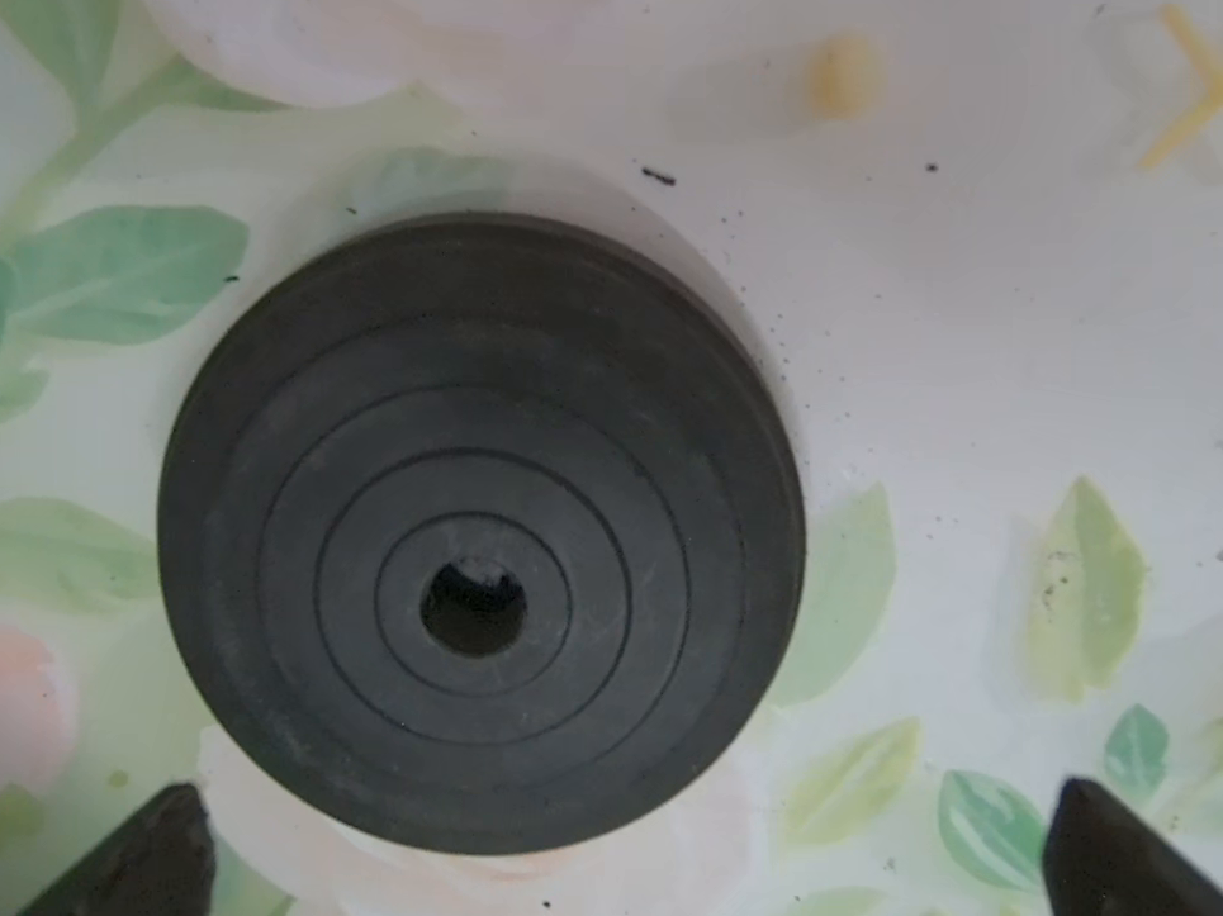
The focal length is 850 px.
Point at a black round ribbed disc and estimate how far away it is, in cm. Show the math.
Position in the image: (483, 482)
Edges: (159, 534), (802, 534)
Span in the image = 802 - 159 = 643 px
Actual span ≈ 10.6 cm
Depth = focal length · actual span / span in the image = 850 · 10.6 / 643 = 14.0 cm
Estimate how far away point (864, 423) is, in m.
0.157
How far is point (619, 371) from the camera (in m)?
0.134
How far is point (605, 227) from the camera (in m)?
0.147
